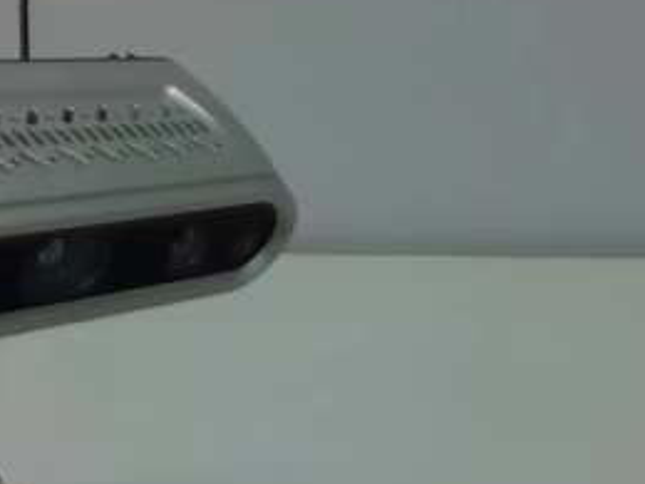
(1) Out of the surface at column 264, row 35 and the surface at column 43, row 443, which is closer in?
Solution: surface at column 43, row 443
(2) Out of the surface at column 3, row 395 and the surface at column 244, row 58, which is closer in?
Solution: surface at column 3, row 395
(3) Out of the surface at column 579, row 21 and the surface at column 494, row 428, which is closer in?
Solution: surface at column 494, row 428
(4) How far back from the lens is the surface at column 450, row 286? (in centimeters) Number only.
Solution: 69.1
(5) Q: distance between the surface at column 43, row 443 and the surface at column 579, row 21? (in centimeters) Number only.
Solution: 33.6
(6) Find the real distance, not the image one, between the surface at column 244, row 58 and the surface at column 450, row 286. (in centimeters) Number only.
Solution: 14.2
